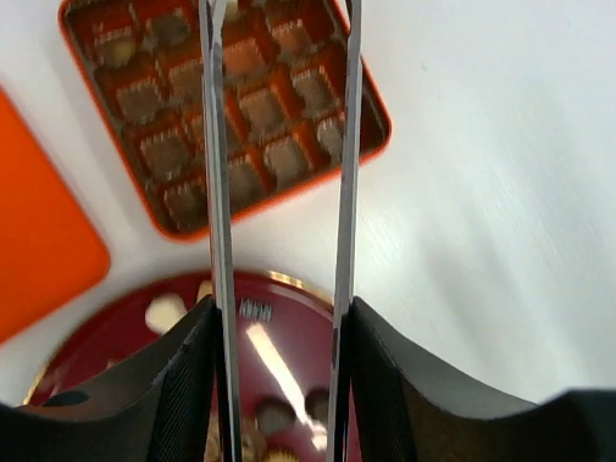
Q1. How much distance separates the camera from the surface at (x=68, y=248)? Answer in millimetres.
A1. 359 millimetres

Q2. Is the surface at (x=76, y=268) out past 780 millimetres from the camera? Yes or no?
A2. no

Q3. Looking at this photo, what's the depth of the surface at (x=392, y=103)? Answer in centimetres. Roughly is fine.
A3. 41 centimetres

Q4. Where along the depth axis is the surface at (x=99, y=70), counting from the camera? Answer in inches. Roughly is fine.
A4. 13 inches

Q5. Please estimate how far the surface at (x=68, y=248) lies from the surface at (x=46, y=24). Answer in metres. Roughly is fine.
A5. 0.17 metres

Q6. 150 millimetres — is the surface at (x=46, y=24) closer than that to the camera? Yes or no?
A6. no

